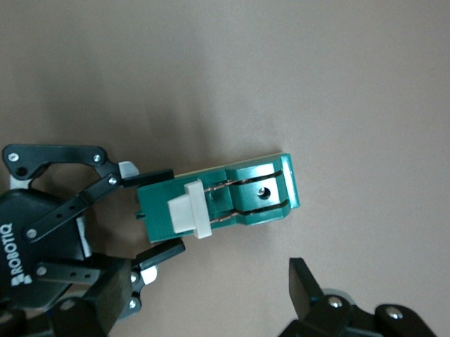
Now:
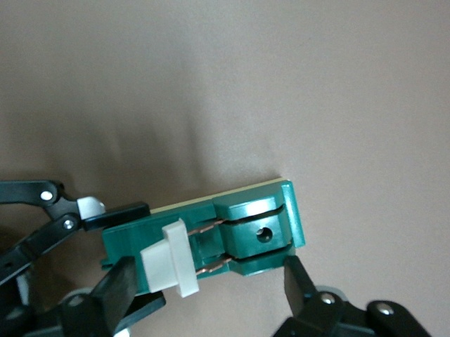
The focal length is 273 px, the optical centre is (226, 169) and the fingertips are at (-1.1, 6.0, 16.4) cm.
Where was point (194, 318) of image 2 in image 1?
[207, 265]
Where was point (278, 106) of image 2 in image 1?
[282, 91]
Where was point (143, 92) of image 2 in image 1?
[169, 78]
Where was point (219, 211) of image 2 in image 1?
[229, 175]
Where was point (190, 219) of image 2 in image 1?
[205, 181]
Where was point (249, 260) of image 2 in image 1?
[252, 212]
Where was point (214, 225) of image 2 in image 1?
[224, 184]
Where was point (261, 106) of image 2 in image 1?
[266, 91]
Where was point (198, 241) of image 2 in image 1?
[212, 198]
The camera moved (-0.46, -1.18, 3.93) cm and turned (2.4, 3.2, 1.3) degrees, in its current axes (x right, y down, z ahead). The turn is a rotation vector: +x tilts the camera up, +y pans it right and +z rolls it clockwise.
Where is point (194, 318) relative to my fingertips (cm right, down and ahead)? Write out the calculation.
In image 1: (207, 265)
Lens distortion: small
Corrected for the turn = (207, 265) rotated by (-2.4, -3.2, -1.3) degrees = (194, 279)
Shift in y = 279 − 318 = -39 px
Pixels from centre = 279 − 169 = 110 px
Depth = (focal length × move down − pixels from centre × move ahead) / shift = (273 × (-1.18) − 110 × 3.93) / (-39) = (-322.14 − 432.3) / (-39) = -754.44 / (-39) = 19.3 cm
Right of the camera = (x − centre x) × depth / focal length = (194 − 226) × 19.3 / 273 = -2.3 cm
Down from the camera = (y − centre y) × depth / focal length = (318 − 169) × 19.3 / 273 = 10.5 cm
From the fingertips = (right, down, depth) − fingertips = (-2.3, 10.5, 19.3) − (-1.1, 6.0, 16.4) = (-1.2, 4.5, 2.9) cm
Between the fingers? no
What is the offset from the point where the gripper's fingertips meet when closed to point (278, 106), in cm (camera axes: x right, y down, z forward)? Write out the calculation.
In image 1: (282, 91)
Lens distortion: small
Corrected for the turn = (282, 91) rotated by (-2.4, -3.2, -1.3) degrees = (264, 103)
Shift in x = 264 − 278 = -14 px
Pixels from centre = 264 − 226 = 38 px
Depth = (focal length × move right − pixels from centre × move ahead) / shift = (273 × (-0.46) − 38 × 3.93) / (-14) = (-125.58 − 149.34) / (-14) = -274.92 / (-14) = 19.6 cm
Right of the camera = (x − centre x) × depth / focal length = (278 − 226) × 19.6 / 273 = 3.7 cm
Down from the camera = (y − centre y) × depth / focal length = (106 − 169) × 19.6 / 273 = -4.5 cm
From the fingertips = (right, down, depth) − fingertips = (3.7, -4.5, 19.6) − (-1.1, 6.0, 16.4) = (4.8, -10.5, 3.2) cm
Between the fingers? no
